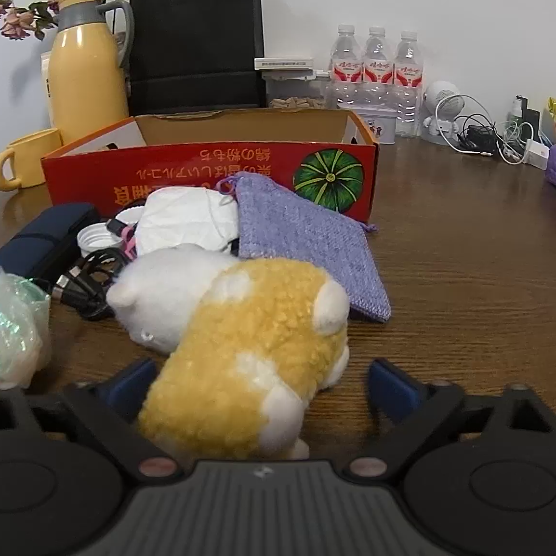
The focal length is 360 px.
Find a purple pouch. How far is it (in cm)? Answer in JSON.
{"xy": [281, 224], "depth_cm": 22.3}
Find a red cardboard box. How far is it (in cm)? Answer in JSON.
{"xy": [321, 154], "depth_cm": 27.4}
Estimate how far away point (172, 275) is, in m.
0.156
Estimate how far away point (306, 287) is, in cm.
13.1
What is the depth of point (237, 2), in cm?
48.9
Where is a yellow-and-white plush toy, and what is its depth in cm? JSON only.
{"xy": [262, 343], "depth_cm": 11.6}
